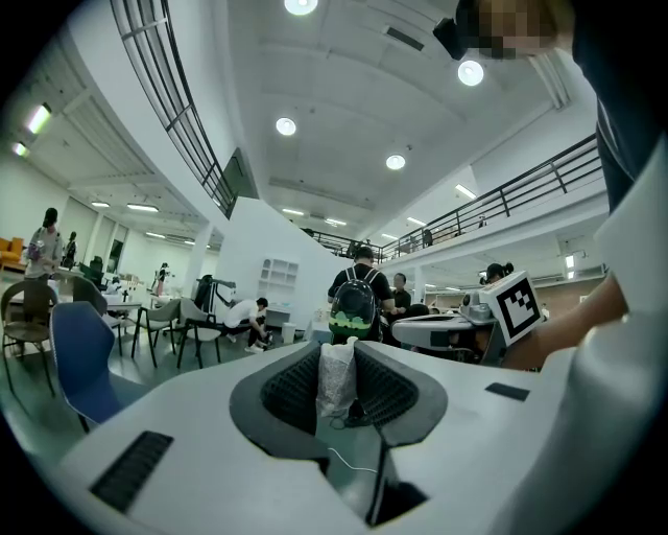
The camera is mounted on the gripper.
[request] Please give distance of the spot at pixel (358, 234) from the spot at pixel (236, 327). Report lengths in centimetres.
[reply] It's about 1011.0 cm.
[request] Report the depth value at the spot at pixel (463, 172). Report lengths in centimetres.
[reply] Roughly 468.5 cm.
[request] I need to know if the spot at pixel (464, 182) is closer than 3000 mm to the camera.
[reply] No.
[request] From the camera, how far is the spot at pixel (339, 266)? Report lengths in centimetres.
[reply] Its depth is about 542.9 cm.
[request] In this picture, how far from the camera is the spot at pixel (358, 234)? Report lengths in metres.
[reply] 11.429 m.
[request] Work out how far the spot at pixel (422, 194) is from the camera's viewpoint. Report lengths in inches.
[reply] Roughly 224.0 in from the viewpoint.
